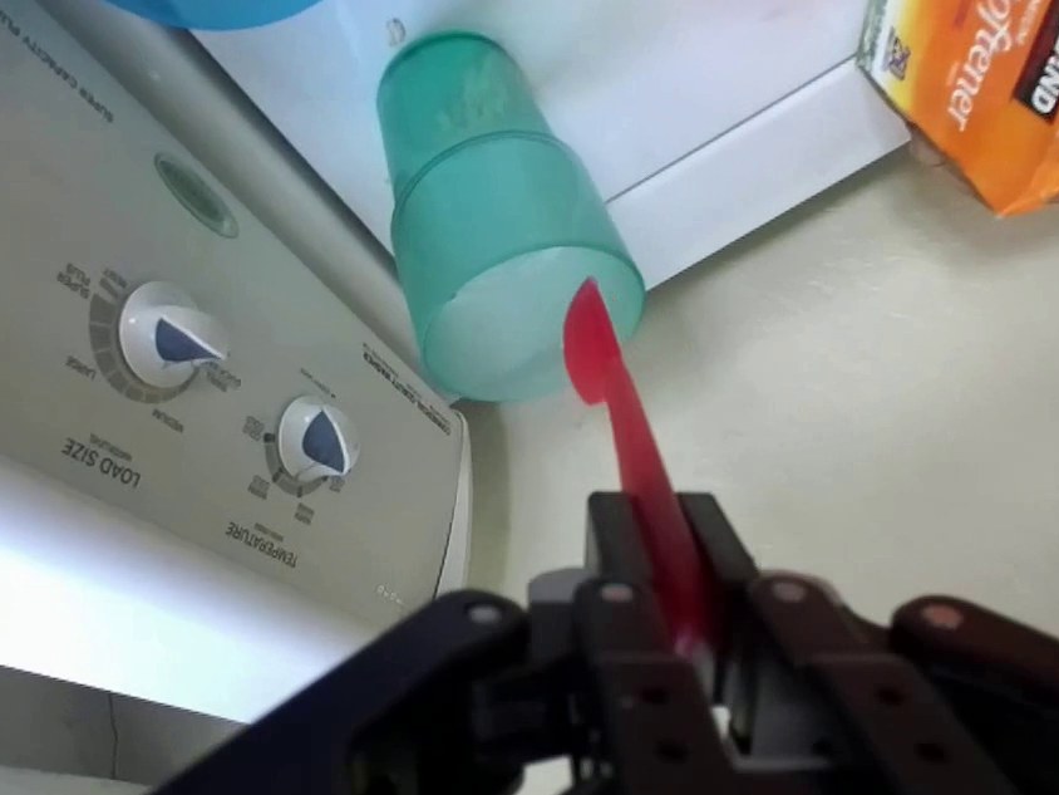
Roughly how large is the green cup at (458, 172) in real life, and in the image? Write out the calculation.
Actual span ≈ 15.5 cm
Opposite edges: (400, 54), (564, 383)
Span in the image = sqrt((564 - 400)^2 + (383 - 54)^2) = 368 px
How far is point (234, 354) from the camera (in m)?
0.380
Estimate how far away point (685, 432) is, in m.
0.591
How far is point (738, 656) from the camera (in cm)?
13.4
